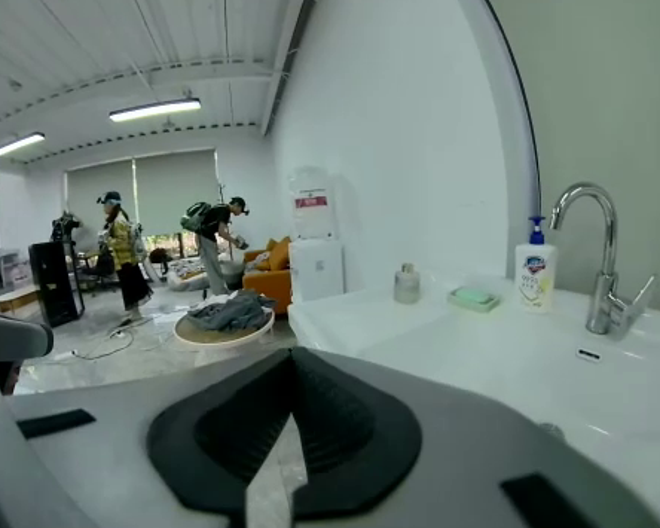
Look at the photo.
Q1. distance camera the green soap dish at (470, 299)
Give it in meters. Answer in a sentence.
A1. Relative to the camera, the green soap dish at (470, 299) sits at a depth of 0.54 m.

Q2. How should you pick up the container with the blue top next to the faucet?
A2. Grip it around the body and keep it upright, without pressing down on the blue top.

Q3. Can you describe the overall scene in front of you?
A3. You are looking at a bright room with white walls, with a white sink counter on the right holding a few toiletries and a chrome faucet. On the left, people wearing caps are moving around near orange seating and a round table with dark cloth on it. Long ceiling lights are on, and shades partly cover the windows at the back.

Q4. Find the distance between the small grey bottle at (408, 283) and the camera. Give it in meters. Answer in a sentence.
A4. The small grey bottle at (408, 283) is at a depth of 0.59 m.

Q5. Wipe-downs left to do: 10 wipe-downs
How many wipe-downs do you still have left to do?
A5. 10 wipe-downs

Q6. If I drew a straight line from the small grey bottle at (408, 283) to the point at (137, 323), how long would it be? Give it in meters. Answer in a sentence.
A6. The small grey bottle at (408, 283) and the point at (137, 323) sit about 2.81 m from each other.

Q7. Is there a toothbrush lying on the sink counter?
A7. No, there isn't one.

